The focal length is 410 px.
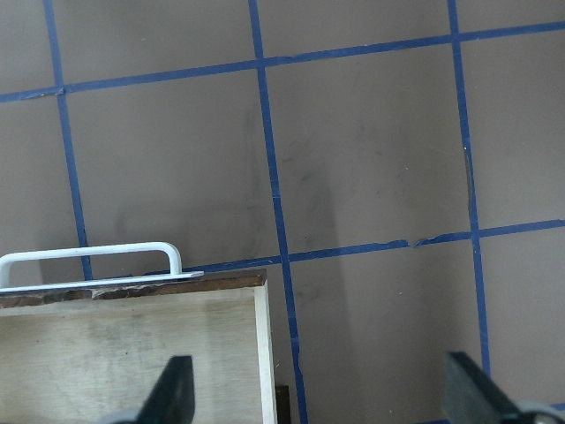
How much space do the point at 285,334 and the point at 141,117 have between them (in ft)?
1.055

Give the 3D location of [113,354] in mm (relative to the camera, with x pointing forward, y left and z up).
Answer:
(394, 168, -140)

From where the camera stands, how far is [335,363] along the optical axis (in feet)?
1.696

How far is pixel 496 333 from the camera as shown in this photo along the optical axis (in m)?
0.516

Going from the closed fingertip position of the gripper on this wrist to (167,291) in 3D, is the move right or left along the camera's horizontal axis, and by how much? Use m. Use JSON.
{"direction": "left", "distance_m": 0.109}

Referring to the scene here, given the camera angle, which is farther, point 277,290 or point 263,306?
point 277,290

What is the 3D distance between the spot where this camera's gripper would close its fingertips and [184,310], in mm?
263

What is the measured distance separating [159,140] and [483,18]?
0.420m

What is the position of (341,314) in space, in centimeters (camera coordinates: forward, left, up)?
(51.3, -6.7, -13.3)

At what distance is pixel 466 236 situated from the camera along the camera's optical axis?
1.669 feet

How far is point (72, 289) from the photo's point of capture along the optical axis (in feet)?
1.146

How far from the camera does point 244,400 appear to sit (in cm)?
39.3

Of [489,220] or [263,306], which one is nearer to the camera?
[263,306]

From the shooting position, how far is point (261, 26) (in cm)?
49.0

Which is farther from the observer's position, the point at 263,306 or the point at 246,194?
the point at 246,194

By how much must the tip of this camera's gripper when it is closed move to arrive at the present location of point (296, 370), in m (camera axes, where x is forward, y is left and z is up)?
(0.358, 0.000, -0.144)

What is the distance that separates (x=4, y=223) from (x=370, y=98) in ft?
1.561

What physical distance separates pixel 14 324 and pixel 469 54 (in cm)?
58.1

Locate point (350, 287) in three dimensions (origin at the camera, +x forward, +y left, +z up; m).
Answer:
(0.511, -0.079, -0.098)

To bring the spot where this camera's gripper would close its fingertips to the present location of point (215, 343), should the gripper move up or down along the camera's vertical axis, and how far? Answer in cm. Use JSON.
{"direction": "down", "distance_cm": 6.9}

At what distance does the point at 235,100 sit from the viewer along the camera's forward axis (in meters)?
0.495

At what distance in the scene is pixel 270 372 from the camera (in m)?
0.353

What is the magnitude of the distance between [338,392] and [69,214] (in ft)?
1.326

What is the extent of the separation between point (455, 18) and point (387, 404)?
486 mm

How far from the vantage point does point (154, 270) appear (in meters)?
0.508
